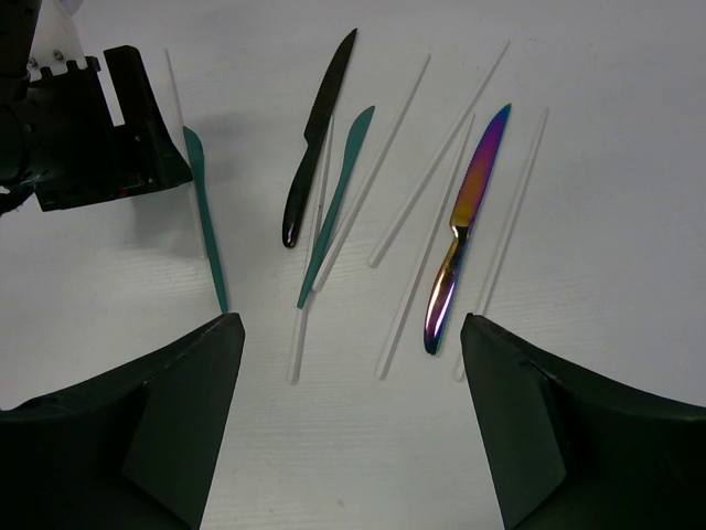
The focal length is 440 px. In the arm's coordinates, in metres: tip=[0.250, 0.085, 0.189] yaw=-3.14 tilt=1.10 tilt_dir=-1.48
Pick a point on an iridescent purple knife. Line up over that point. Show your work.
Iridescent purple knife: pixel (469, 211)
Spot straight below the gripper: (395, 347)
Offset right in the image ≈ 0.061 m
Offset up in the image ≈ 0.105 m
Image right, in the arm's axes = (cos(yaw), sin(yaw)) = (cos(-3.14), sin(-3.14)) = (-1.000, -0.002)
Image up, in the arm's axes = (-sin(yaw), cos(yaw)) = (0.002, -1.000)
Move = offset right × image right + offset up × image up = 0.061 × (-1.000, -0.002) + 0.105 × (0.002, -1.000) = (-0.061, -0.105) m
Goal = tip + move = (0.250, 0.085) + (-0.061, -0.105) = (0.189, -0.020) m
Length of the move = √((-0.061)² + (-0.105)²) = 0.121 m
Lined up already (within 0.02 m)? 0.121 ≥ 0.02, so no
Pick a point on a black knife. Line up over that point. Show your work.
Black knife: pixel (317, 137)
Spot straight below the gripper: (395, 347)
Offset right in the image ≈ -0.064 m
Offset up in the image ≈ 0.181 m
Image right, in the arm's axes = (cos(yaw), sin(yaw)) = (cos(-3.14), sin(-3.14)) = (-1.000, -0.002)
Image up, in the arm's axes = (-sin(yaw), cos(yaw)) = (0.002, -1.000)
Move = offset right × image right + offset up × image up = -0.064 × (-1.000, -0.002) + 0.181 × (0.002, -1.000) = (0.064, -0.181) m
Goal = tip + move = (0.250, 0.085) + (0.064, -0.181) = (0.314, -0.096) m
Length of the move = √(0.064² + (-0.181)²) = 0.192 m
Lined up already (within 0.02 m)? 0.192 ≥ 0.02, so no
